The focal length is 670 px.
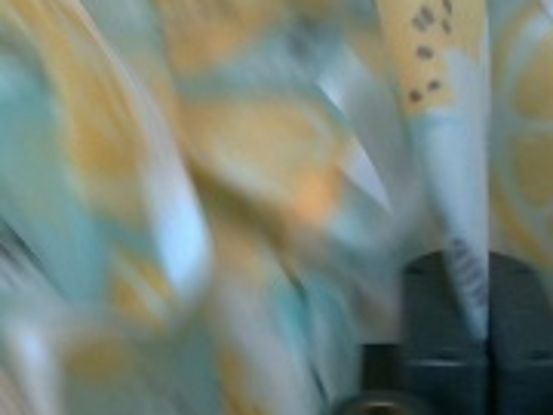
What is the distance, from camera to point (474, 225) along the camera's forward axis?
0.091m

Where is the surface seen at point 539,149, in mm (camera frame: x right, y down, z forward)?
(55, -13, 134)

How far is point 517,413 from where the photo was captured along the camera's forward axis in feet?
0.236

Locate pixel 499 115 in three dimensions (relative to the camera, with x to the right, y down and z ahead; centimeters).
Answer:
(4.8, -2.0, 13.9)

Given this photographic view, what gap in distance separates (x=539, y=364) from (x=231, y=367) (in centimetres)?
6.7

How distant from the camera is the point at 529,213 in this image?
13.3cm

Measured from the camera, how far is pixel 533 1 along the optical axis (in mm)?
147

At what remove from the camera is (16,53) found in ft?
0.488

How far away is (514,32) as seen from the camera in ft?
0.473

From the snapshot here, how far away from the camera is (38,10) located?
147mm

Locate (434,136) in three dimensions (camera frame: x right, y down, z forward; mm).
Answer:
(23, -10, 96)

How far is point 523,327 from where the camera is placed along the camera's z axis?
0.261 ft

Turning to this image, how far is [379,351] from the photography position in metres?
0.089

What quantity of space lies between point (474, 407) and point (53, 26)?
114 millimetres
